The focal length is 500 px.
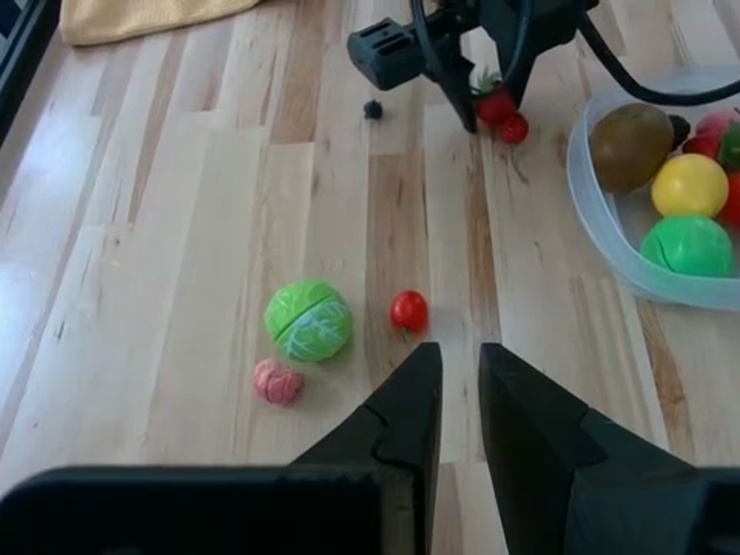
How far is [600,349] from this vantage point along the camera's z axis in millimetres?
284

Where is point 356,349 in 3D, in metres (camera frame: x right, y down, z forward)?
(-0.007, 0.044, 0.311)

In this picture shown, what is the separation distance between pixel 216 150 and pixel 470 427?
0.943ft

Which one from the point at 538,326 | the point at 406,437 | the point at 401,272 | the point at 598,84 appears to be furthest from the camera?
the point at 598,84

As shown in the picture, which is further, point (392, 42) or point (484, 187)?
point (484, 187)

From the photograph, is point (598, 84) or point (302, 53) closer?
point (598, 84)

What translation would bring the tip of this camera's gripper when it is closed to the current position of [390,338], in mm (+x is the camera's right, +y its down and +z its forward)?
(-8, 18, 203)

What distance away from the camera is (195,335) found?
33.4 centimetres

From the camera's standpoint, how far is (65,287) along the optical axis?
0.369m

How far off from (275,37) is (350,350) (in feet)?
1.030

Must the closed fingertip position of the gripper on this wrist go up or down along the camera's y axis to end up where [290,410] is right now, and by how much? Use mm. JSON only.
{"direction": "down", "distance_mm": 59}

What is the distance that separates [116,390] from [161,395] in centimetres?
3.0

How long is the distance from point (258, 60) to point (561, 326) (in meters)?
0.346

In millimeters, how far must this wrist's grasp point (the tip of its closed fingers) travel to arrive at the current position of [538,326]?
207

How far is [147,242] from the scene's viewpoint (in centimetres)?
37.6

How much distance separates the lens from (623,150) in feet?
0.988

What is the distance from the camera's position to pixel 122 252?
0.376 metres

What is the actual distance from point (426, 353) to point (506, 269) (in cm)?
23.4

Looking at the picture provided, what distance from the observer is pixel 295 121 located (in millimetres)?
411

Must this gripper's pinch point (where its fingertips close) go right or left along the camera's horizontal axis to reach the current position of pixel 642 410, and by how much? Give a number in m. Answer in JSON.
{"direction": "right", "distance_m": 0.131}

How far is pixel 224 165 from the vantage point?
0.400 m

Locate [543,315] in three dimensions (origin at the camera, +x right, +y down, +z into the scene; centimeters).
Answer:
(10.8, 2.3, 30.0)

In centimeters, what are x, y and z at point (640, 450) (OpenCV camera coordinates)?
(3.4, 2.2, 5.9)

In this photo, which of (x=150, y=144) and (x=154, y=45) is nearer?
(x=150, y=144)

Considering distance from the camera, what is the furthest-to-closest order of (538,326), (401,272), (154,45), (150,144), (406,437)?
1. (154,45)
2. (150,144)
3. (401,272)
4. (538,326)
5. (406,437)

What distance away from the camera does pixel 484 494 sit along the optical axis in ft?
0.851

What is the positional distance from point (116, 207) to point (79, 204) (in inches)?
1.22
